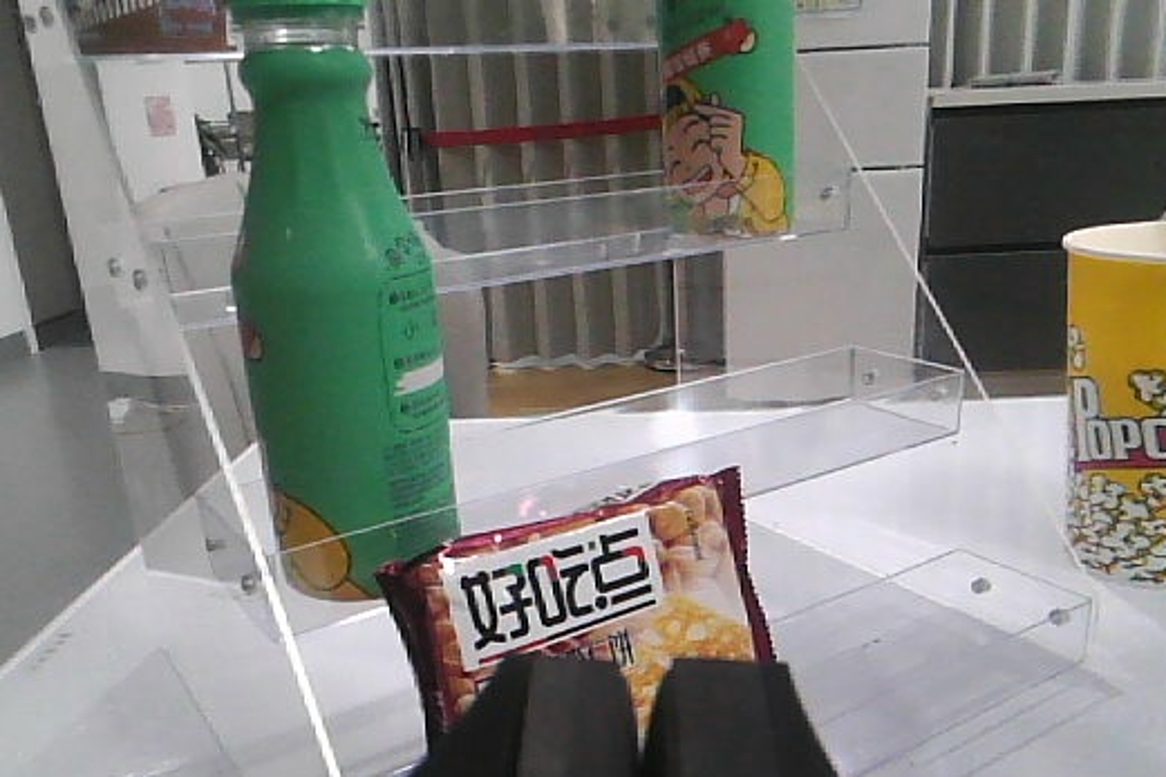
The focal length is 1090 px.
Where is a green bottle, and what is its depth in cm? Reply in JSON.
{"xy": [334, 281], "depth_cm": 34.8}
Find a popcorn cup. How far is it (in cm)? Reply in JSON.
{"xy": [1160, 448], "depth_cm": 55.5}
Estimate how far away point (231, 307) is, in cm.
40.4
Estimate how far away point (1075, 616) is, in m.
0.555
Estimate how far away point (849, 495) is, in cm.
73.5
